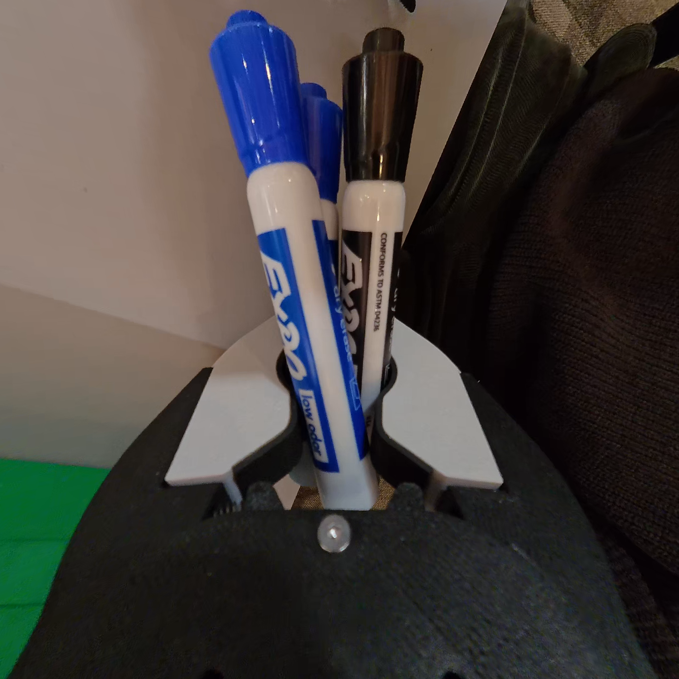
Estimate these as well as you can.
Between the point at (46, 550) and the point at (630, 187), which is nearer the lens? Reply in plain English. The point at (630, 187) and the point at (46, 550) differ in depth, and the closer of them is the point at (46, 550).
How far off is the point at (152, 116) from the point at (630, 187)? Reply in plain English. Measured in 3D, the distance from the point at (630, 187) to the point at (152, 116) is 12 inches.
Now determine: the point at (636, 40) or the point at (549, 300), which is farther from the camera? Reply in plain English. When the point at (636, 40) and the point at (549, 300) are compared by camera distance, the farther is the point at (636, 40).
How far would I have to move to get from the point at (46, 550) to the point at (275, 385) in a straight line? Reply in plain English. The point at (275, 385) lies at a distance from the point at (46, 550) of about 5 inches.
